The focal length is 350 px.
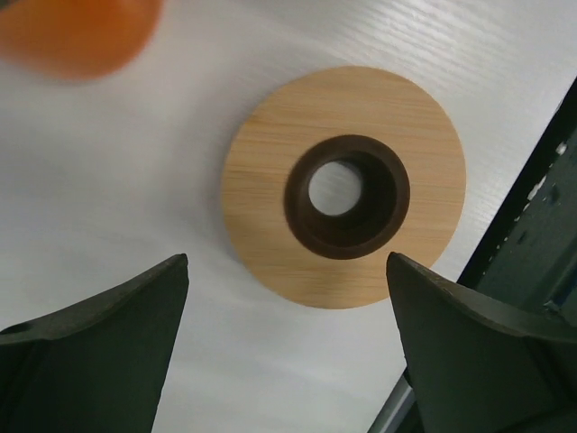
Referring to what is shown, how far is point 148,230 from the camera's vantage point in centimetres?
19.0

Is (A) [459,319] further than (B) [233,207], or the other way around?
(B) [233,207]

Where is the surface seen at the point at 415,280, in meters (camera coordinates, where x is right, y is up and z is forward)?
(0.041, -0.020, 0.118)

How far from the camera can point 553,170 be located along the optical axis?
20.1cm

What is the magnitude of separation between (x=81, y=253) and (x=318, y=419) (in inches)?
7.34

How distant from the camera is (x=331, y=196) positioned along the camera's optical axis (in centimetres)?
19.3

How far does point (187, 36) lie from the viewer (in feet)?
0.535

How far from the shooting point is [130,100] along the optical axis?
0.169 m

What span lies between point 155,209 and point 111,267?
43 millimetres

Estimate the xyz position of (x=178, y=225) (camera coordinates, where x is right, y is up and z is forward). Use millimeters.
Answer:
(-62, -4, 191)

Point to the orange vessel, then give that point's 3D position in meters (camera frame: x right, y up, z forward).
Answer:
[77,32], at (-0.094, 0.082, 0.153)

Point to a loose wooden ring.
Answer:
[344, 185]

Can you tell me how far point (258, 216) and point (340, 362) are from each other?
0.401 feet

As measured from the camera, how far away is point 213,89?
171mm

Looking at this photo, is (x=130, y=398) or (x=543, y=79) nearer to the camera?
(x=130, y=398)

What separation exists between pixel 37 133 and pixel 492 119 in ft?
0.770

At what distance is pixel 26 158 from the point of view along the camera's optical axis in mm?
173

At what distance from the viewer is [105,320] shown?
0.083 meters

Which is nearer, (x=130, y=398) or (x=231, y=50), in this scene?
(x=130, y=398)
